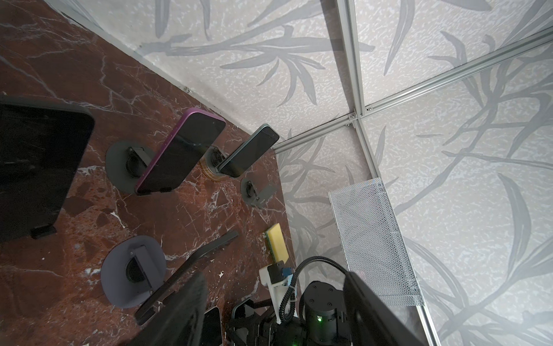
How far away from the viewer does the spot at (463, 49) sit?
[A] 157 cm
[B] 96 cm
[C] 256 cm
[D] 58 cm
D
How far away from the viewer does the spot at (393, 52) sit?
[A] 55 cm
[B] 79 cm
A
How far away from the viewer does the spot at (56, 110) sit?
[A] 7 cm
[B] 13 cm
B
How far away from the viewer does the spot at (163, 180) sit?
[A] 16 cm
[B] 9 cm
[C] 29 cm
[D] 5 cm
C
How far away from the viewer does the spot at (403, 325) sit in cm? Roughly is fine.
6 cm
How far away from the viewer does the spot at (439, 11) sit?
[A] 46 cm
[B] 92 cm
A
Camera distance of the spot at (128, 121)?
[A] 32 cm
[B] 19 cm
A
